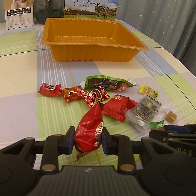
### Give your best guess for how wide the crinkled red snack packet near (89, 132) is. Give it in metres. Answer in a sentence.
The width of the crinkled red snack packet near (89, 132) is 0.026 metres.

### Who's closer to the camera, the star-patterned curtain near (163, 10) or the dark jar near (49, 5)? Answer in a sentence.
Of the dark jar near (49, 5) and the star-patterned curtain near (163, 10), the one nearer the lens is the dark jar.

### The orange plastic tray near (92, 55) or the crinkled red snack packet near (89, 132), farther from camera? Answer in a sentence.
Of the orange plastic tray near (92, 55) and the crinkled red snack packet near (89, 132), the camera is farther from the orange plastic tray.

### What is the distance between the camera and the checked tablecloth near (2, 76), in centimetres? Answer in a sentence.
The z-distance from the camera to the checked tablecloth near (2, 76) is 26.5 centimetres.

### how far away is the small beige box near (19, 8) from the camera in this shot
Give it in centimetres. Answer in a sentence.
The estimated depth of the small beige box near (19, 8) from the camera is 42.9 centimetres.

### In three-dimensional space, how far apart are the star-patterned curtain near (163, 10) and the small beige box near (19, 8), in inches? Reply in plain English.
Straight-line distance, the star-patterned curtain near (163, 10) to the small beige box near (19, 8): 44.4 inches.

